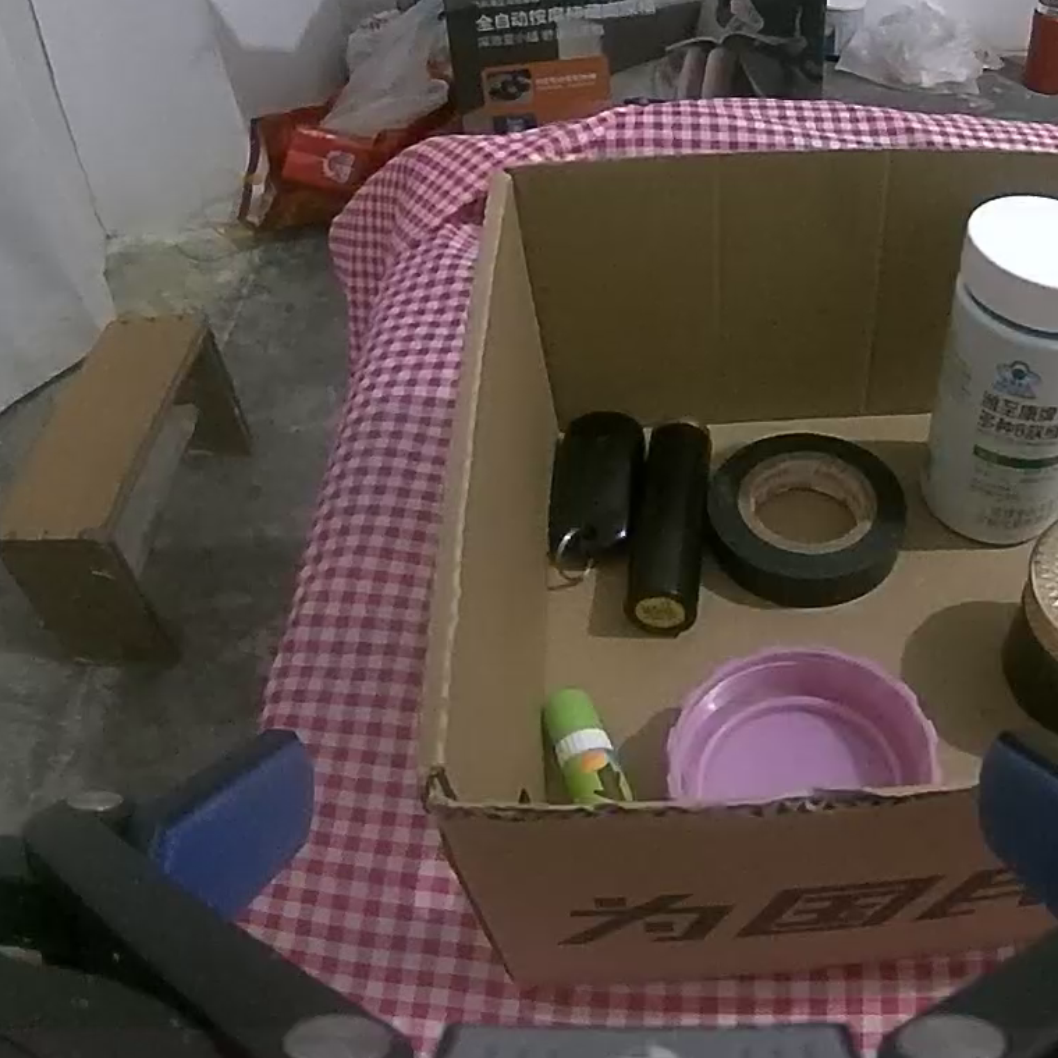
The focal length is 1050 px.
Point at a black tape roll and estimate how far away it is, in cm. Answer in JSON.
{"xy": [803, 575], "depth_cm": 32.1}
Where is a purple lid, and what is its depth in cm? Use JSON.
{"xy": [788, 719], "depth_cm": 29.0}
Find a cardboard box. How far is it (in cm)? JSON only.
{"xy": [758, 291], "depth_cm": 35.0}
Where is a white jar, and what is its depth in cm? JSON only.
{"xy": [1043, 279], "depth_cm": 27.5}
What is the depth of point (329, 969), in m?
0.254
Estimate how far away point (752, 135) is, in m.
0.505
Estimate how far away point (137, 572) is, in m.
0.841
